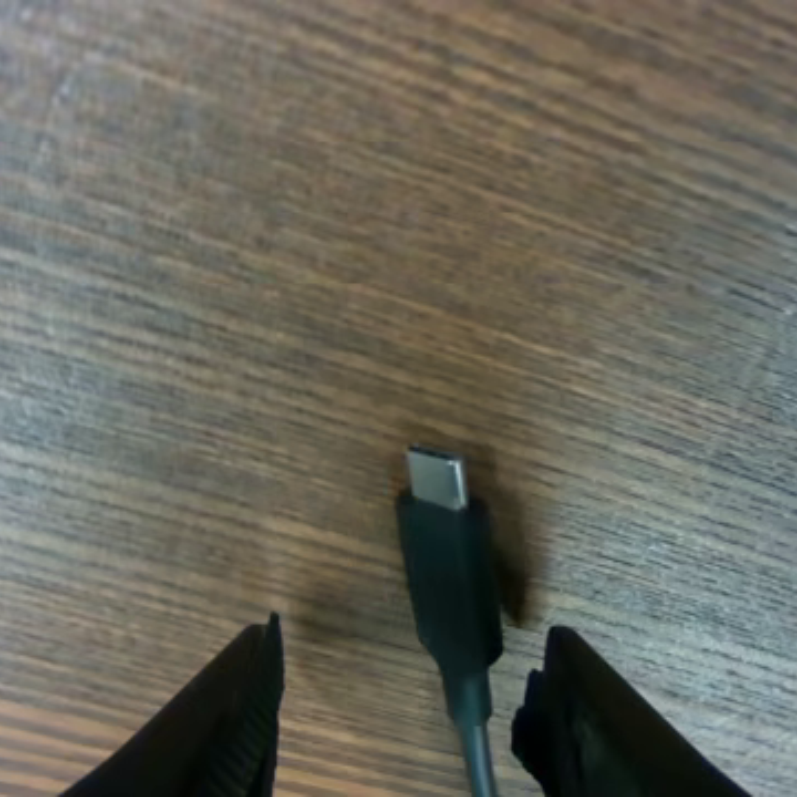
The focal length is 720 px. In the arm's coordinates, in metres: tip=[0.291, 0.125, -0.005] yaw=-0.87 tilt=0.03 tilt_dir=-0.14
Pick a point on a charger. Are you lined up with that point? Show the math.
Charger: at (452, 581)
Going straight down, the gripper lands at: (409, 634)
Offset right in the picture ~ 0.005 m
Offset up in the picture ~ 0.010 m
Picture right, in the arm's axes = (cos(yaw), sin(yaw)) = (cos(-0.87), sin(-0.87)) = (0.645, -0.764)
Picture up, in the arm's axes = (-sin(yaw), cos(yaw)) = (0.764, 0.645)
Move = offset right * picture right + offset up * picture up = 0.005 * (0.645, -0.764) + 0.010 * (0.764, 0.645) = (0.011, 0.003) m
Target = tip + move = (0.291, 0.125) + (0.011, 0.003) = (0.302, 0.128) m
Length of the move = sqrt(0.011**2 + 0.003**2) = 0.011 m
Lined up (within 0.02 m)? 0.011 < 0.02, so yes
